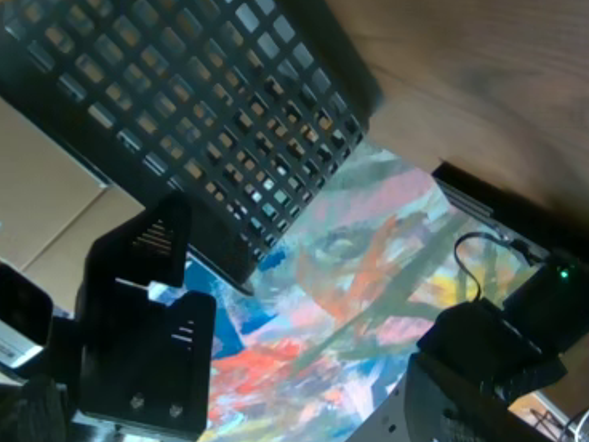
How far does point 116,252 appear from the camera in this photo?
327 mm

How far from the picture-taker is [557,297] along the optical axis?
48.9 centimetres

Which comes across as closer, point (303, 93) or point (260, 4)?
point (260, 4)

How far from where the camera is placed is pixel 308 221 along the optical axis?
1077 millimetres

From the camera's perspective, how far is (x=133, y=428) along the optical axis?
0.256 m

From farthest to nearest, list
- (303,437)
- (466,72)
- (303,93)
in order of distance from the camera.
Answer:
(303,437) > (303,93) > (466,72)

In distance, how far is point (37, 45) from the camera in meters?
0.408

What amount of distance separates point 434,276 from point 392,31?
0.938m

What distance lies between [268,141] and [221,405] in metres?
0.864

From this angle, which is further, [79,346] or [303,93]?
[303,93]

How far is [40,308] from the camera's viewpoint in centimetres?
28.0

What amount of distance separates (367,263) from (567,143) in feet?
2.717

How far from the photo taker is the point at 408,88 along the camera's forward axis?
1.762ft

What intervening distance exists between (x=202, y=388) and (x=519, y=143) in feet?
1.066

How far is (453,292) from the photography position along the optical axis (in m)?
1.377

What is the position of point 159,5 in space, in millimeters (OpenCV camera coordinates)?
(-119, -190, 442)

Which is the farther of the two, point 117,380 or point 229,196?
point 229,196

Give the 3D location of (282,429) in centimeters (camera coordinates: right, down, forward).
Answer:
(-3.5, 54.2, 136.6)

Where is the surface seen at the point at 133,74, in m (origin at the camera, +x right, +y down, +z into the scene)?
(-0.146, -0.133, 0.452)

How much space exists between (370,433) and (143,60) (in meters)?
0.407

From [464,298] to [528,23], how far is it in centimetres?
117.4

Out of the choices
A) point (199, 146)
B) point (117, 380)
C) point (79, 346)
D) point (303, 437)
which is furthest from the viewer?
point (303, 437)

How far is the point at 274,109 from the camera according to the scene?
54.5cm
